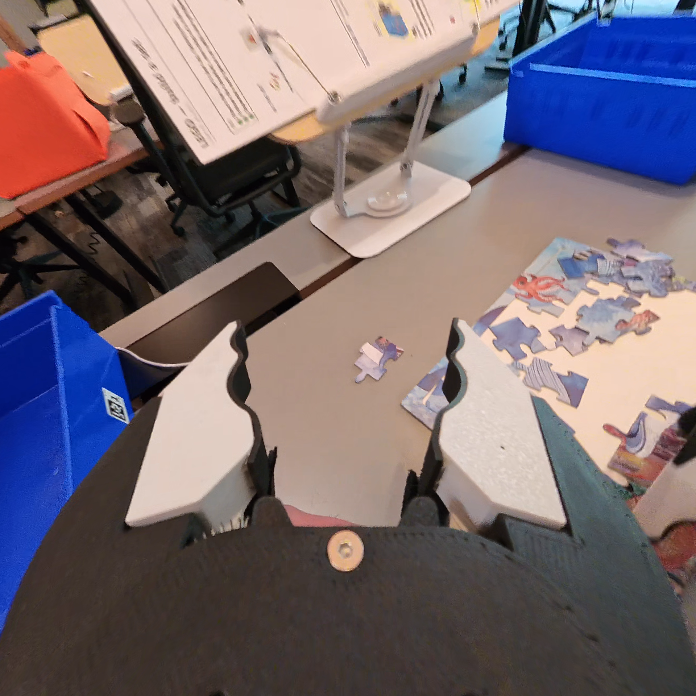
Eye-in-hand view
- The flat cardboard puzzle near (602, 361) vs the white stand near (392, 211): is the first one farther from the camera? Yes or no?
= No.
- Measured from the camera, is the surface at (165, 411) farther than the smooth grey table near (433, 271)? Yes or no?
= No.
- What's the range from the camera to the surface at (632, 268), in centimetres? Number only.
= 32.4
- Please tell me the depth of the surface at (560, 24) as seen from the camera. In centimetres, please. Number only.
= 260.5
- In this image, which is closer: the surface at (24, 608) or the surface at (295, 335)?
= surface at (24, 608)
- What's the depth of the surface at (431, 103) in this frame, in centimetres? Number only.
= 38.9
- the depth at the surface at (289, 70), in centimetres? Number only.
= 28.9
